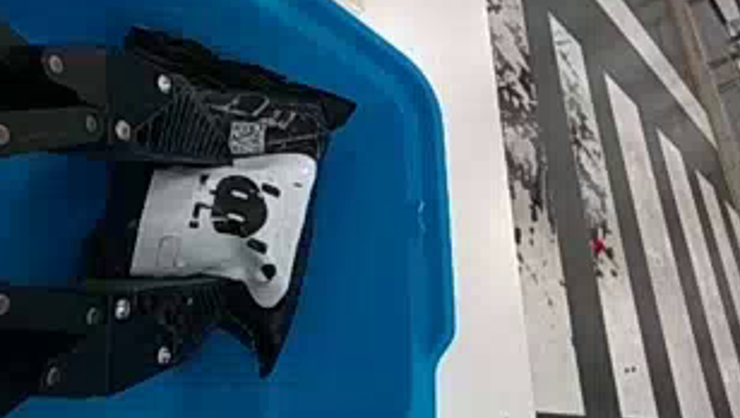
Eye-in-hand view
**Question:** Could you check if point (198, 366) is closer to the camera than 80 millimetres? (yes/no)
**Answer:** no

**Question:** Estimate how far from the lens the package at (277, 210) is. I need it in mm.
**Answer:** 166

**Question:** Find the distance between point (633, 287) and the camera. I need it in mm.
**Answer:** 2314

